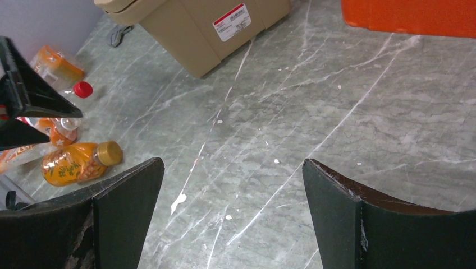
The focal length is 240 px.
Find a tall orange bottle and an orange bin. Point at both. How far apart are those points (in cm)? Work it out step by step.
Tall orange bottle: at (76, 163), depth: about 39.1 cm
Orange bin: at (419, 17), depth: about 29.2 cm
Offset across the image: about 51.9 cm
Depth offset = 39.1 - 29.2 = 9.9 cm
Distance = sqrt(offset across the image^2 + depth offset^2) = sqrt(51.9^2 + 9.9^2) = 52.8 cm
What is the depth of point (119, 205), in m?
0.10
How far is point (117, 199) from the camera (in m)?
0.10
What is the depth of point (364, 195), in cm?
8.6
